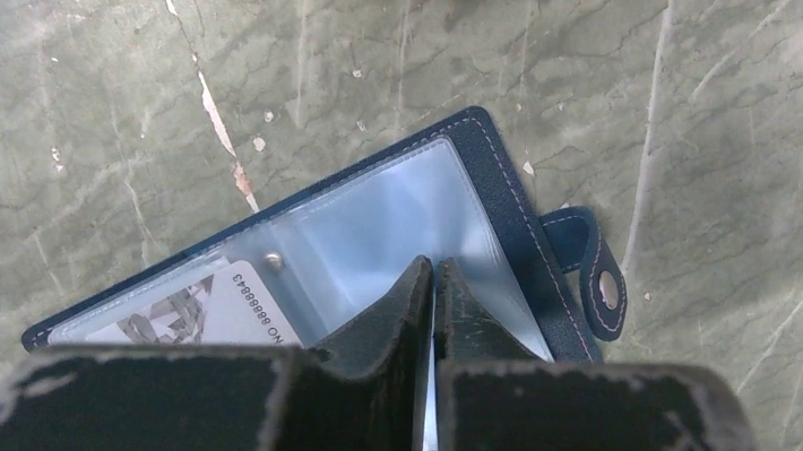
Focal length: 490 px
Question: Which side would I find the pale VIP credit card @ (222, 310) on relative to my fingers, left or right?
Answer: left

